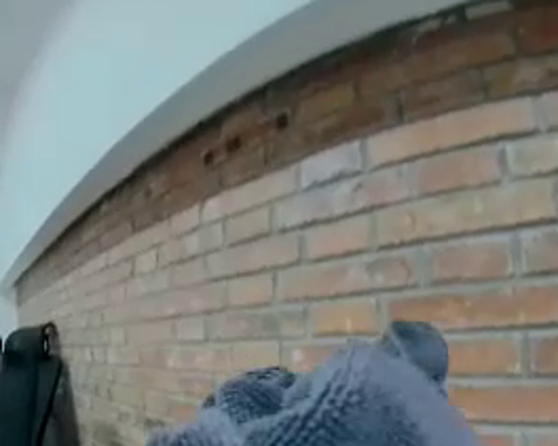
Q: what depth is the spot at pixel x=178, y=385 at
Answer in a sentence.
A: The spot at pixel x=178, y=385 has a depth from the camera of 65.5 centimeters.
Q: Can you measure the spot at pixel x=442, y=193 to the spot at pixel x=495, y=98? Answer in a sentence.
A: As the crow flies, the spot at pixel x=442, y=193 to the spot at pixel x=495, y=98 is 15.0 centimeters.
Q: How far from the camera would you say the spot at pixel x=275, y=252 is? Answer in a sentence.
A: The z-distance from the camera to the spot at pixel x=275, y=252 is 54.7 centimeters.
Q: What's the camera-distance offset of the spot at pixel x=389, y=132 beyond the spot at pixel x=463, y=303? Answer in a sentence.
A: In this image, the spot at pixel x=389, y=132 is behind the spot at pixel x=463, y=303 by roughly 11.6 centimeters.
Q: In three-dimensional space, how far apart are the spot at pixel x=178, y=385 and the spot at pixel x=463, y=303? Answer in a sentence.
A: Measured point to point, the spot at pixel x=178, y=385 and the spot at pixel x=463, y=303 are 62.2 centimeters apart.
